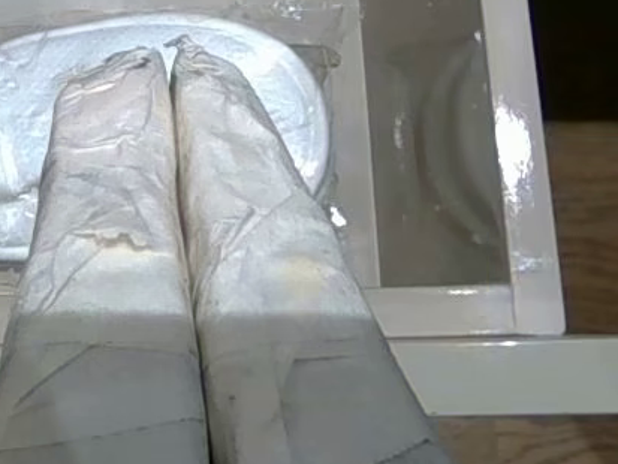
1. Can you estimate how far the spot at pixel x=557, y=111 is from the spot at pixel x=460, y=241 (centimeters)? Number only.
59.5
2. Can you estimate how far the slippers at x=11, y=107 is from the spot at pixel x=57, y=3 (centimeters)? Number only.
7.6
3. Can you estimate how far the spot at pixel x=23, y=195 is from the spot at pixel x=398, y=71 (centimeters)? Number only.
16.9
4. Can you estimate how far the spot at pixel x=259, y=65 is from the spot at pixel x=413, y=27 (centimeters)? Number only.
6.7
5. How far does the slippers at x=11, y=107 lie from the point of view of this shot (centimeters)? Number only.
40.7
